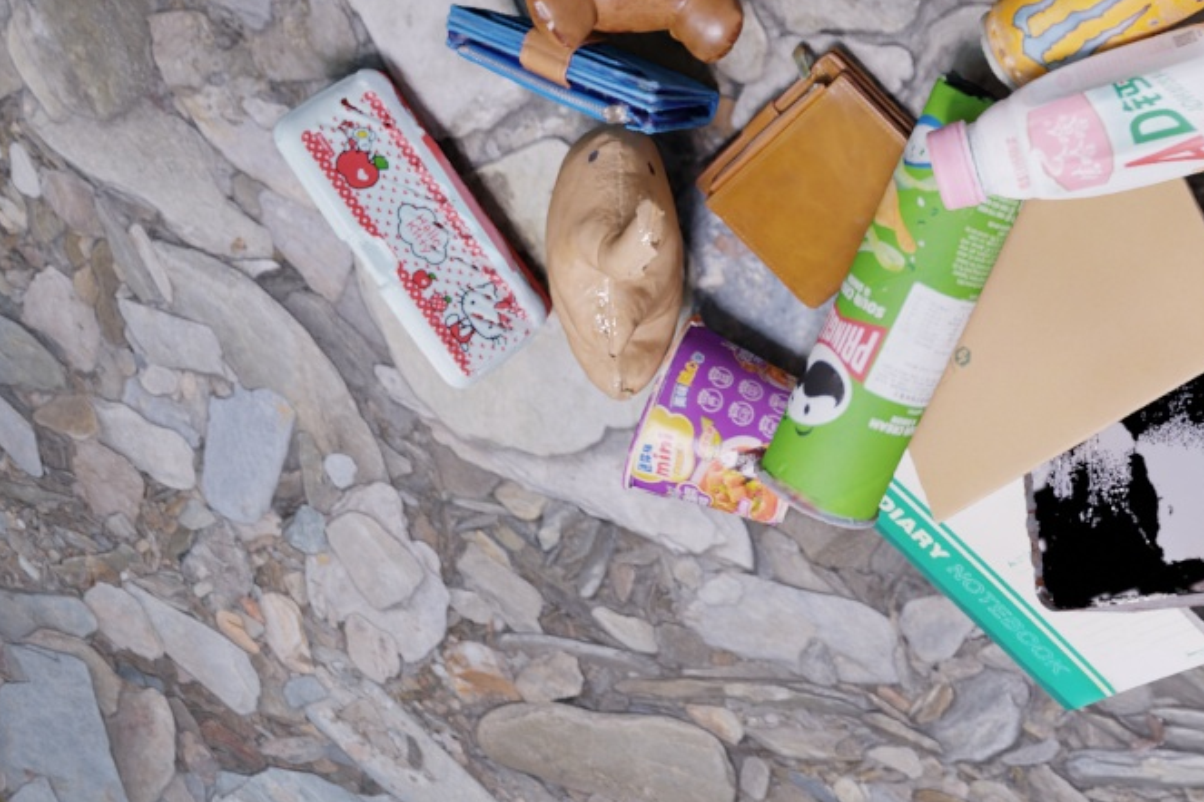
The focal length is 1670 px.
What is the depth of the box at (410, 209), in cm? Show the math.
Opposite edges: (314, 94), (505, 361)
Real span: about 20.5 cm
Span in pixels = sqrt((505 - 314)^2 + (361 - 94)^2) = 328 px
Depth = focal length * real span / span in pixels = 1670 * 20.5 / 328 = 104.4 cm
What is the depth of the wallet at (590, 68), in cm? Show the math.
Opposite edges: (446, 20), (713, 121)
Real span: about 15.8 cm
Span in pixels = sqrt((713 - 446)^2 + (121 - 20)^2) = 285 px
Depth = focal length * real span / span in pixels = 1670 * 15.8 / 285 = 92.6 cm
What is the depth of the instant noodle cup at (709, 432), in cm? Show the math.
Opposite edges: (699, 318), (651, 493)
Real span: about 10.9 cm
Span in pixels = sqrt((699 - 651)^2 + (493 - 318)^2) = 181 px
Depth = focal length * real span / span in pixels = 1670 * 10.9 / 181 = 100.6 cm
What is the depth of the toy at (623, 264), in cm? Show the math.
Opposite edges: (609, 128), (619, 400)
Real span: about 15.0 cm
Span in pixels = sqrt((619 - 609)^2 + (400 - 128)^2) = 272 px
Depth = focal length * real span / span in pixels = 1670 * 15.0 / 272 = 92.1 cm
